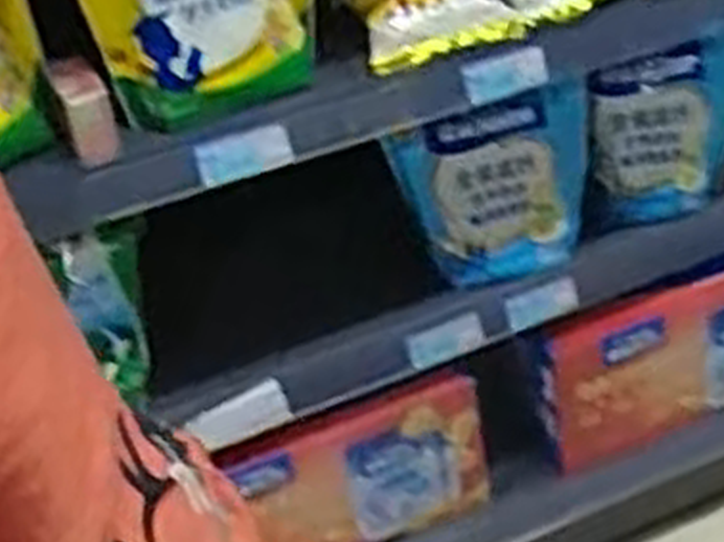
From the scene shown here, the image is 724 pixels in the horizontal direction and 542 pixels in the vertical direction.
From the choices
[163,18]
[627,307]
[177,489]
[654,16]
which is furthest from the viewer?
[627,307]

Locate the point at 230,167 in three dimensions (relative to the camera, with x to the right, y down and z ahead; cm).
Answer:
(-12.0, -9.6, 119.1)

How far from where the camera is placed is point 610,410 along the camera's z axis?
155.4 cm

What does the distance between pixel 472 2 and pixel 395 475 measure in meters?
0.56

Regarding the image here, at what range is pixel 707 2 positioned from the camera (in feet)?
4.33

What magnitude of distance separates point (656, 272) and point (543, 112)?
0.29 m

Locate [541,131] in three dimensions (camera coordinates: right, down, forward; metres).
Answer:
(0.195, -0.152, 1.368)

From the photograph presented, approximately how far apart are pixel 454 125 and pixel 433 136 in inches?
1.18

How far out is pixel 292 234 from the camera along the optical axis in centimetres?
143.3

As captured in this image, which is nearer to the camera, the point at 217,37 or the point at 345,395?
the point at 217,37

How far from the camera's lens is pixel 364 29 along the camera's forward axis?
4.208 feet

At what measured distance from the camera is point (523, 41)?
1.25 meters

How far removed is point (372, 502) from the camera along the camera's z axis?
1494 mm

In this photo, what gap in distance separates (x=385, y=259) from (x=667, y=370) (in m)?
0.38

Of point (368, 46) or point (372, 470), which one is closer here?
point (368, 46)

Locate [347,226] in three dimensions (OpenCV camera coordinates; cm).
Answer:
(-1.5, -4.9, 142.2)

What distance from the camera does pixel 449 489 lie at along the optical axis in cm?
150.0

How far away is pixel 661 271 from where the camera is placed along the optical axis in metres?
1.50

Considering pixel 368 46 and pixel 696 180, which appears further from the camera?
pixel 696 180

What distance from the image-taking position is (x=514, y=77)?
4.039ft

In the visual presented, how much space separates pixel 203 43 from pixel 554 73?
1.175 feet

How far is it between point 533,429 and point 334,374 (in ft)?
0.88

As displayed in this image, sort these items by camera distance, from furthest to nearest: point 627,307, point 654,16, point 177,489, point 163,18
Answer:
point 627,307 > point 654,16 > point 163,18 > point 177,489
